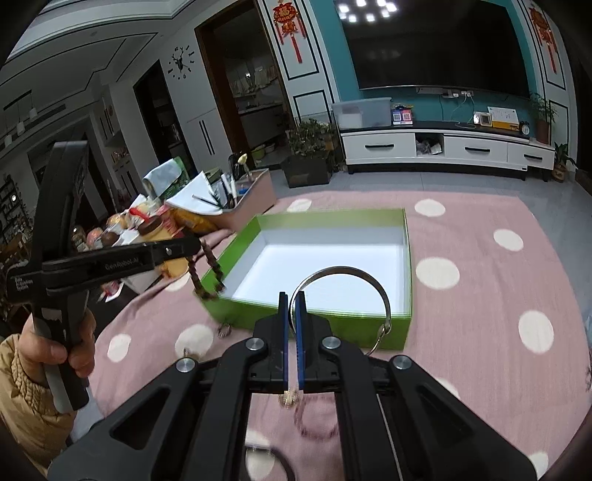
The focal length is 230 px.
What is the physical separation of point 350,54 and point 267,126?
215.5 cm

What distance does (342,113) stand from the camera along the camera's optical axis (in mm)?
1587

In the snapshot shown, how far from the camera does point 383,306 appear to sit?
278mm

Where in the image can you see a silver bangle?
[345, 270]

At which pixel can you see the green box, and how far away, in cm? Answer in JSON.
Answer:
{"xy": [351, 328], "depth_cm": 21.6}

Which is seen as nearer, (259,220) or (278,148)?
(259,220)

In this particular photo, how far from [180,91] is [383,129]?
2.530 metres

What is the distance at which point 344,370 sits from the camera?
2.61 inches

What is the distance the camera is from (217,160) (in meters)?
2.749

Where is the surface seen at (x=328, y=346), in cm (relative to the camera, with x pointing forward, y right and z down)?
(8.0, 1.4, 4.0)

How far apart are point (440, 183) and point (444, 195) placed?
48.45 inches

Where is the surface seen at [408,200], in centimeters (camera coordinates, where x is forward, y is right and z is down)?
(47.8, 27.0, -9.3)

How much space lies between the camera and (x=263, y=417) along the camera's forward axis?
19.5 cm

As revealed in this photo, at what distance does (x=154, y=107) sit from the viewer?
3023 mm

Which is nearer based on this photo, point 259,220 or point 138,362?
point 138,362

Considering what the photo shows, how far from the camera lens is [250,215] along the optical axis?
574 mm

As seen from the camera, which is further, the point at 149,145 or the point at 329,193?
the point at 149,145

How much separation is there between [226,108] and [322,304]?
2737 millimetres

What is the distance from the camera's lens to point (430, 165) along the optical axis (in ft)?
5.023
